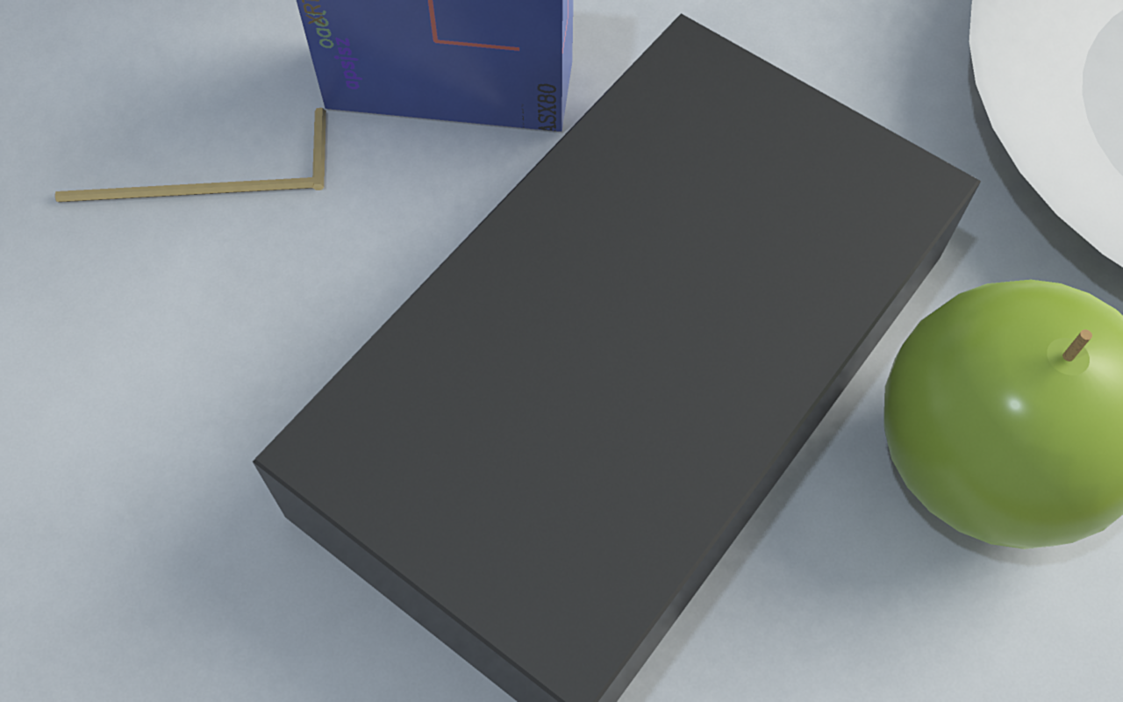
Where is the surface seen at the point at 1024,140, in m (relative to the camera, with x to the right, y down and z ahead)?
(0.133, -0.060, 0.342)

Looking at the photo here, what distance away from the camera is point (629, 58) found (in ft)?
1.248

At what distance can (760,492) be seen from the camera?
0.289m

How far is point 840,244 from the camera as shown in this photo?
0.301 metres

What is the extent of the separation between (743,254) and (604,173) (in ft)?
0.139

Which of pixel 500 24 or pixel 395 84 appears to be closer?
pixel 500 24

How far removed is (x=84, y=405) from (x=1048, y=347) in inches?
9.65

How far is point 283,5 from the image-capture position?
0.390 m

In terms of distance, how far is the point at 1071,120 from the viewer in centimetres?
36.1

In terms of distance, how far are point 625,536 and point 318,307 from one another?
122 millimetres

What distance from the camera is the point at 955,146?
36.5 centimetres

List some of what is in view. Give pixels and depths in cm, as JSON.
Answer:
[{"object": "hex key", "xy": [218, 187], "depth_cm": 35.3}]

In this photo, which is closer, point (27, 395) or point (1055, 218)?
point (27, 395)

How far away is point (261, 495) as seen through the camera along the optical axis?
31.1 cm

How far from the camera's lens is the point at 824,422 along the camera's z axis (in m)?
0.322

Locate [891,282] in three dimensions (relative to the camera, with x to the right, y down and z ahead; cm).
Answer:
(8.2, -1.7, 29.6)

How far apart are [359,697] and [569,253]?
4.73 inches

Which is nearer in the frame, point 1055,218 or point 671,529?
point 671,529
